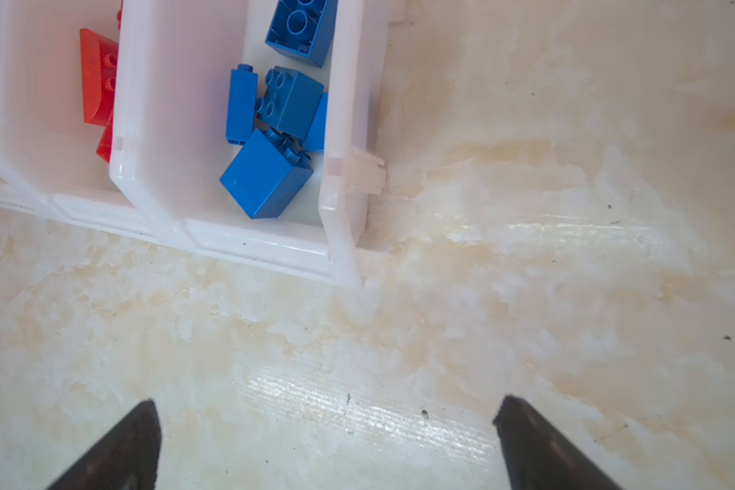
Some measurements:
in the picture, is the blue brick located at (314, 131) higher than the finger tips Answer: Yes
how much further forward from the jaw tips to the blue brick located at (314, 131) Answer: 5.8 in
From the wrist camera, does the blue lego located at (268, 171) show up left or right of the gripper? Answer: Left
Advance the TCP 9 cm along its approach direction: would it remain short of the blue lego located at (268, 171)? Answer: Yes
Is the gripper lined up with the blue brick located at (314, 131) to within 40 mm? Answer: Yes
